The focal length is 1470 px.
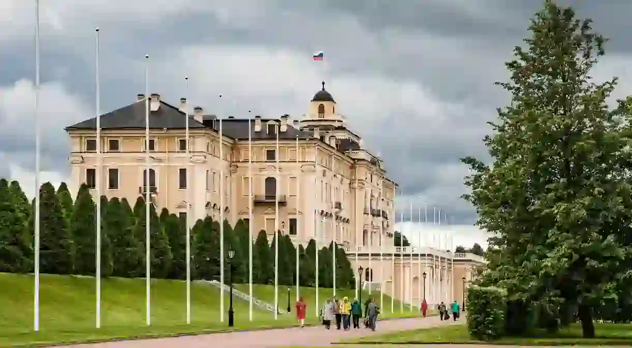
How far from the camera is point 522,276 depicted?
53.6 m

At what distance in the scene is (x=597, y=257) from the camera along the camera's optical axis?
52562 mm

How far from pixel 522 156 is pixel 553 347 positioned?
31.6 ft

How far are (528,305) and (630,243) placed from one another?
435 centimetres

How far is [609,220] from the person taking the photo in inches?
2071

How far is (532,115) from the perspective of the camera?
53.3 m

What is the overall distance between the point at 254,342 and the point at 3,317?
20.7m

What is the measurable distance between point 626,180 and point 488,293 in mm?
6620

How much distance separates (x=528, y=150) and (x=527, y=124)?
3.27ft

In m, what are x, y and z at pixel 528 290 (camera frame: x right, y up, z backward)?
(7.68, -4.22, -53.28)

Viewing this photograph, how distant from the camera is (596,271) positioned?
2079 inches

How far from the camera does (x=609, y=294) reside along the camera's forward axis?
51.7m

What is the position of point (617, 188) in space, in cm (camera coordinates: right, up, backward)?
(1081, -52, -5272)

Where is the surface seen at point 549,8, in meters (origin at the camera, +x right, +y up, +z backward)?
(8.79, 6.21, -55.31)

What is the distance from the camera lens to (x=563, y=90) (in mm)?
54500

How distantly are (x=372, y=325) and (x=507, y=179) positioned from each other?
16.5 metres

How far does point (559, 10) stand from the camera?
55312 millimetres

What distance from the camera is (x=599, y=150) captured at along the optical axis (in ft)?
176
